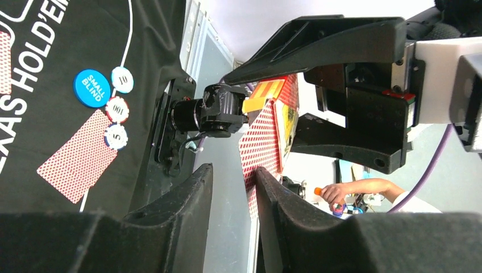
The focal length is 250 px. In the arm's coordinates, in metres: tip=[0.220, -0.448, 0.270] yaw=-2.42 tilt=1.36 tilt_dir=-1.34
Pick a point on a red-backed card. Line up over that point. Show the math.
Red-backed card: at (73, 170)
Spot straight below the gripper: (16, 172)
Error right in the image ≈ 0.057 m
Error up in the image ≈ 0.003 m
Image right, in the arm's axes = (cos(yaw), sin(yaw)) = (cos(-2.42), sin(-2.42)) = (-0.751, -0.661)
Image up, in the arm's axes = (-sin(yaw), cos(yaw)) = (0.661, -0.751)
Move = error right × image right + error up × image up = 0.057 × (-0.751, -0.661) + 0.003 × (0.661, -0.751) = (-0.041, -0.040) m
New position = tip + move = (0.220, -0.448) + (-0.041, -0.040) = (0.179, -0.488) m
Length of the move = √((-0.041)² + (-0.040)²) = 0.057 m
Lined up to begin with (within 0.02 m)? 0.057 ≥ 0.02, so no
